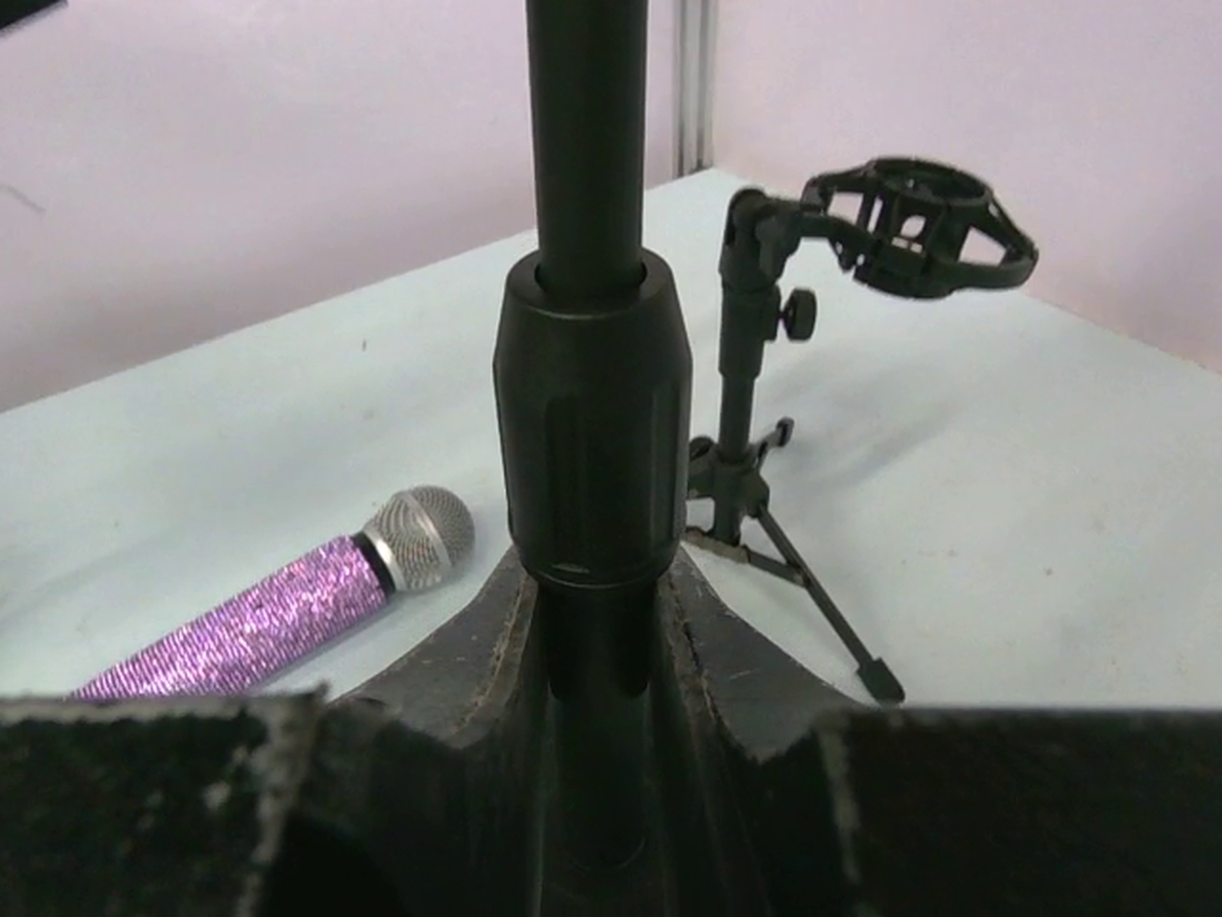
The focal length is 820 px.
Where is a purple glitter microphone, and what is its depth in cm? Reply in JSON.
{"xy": [218, 658], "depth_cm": 35.8}
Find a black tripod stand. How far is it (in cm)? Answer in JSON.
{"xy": [932, 205], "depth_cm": 31.9}
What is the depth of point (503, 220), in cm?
79.8
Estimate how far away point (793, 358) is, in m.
0.577
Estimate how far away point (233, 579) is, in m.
0.436
